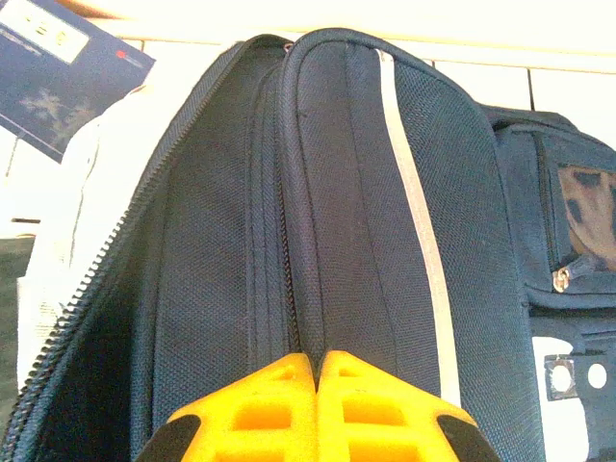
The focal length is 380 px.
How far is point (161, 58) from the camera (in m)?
0.38
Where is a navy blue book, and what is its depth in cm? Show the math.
Pixel: (64, 69)
Opposite edges: (16, 133), (84, 19)
Apparent span = √((84 − 16)² + (133 − 19)²) = 133 px
True span ≈ 12.9 cm
Depth = focal length × true span / apparent span = 380 × 12.9 / 133 = 36.9 cm
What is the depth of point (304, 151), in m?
0.13
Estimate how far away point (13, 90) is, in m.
0.36
